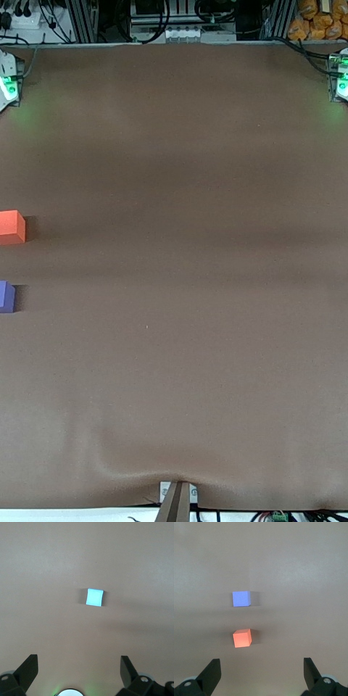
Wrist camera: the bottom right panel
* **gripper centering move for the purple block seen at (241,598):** 10.3 centimeters to the left, 5.4 centimeters up
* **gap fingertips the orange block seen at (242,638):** 44.0 centimeters
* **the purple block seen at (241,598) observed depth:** 55.4 centimeters
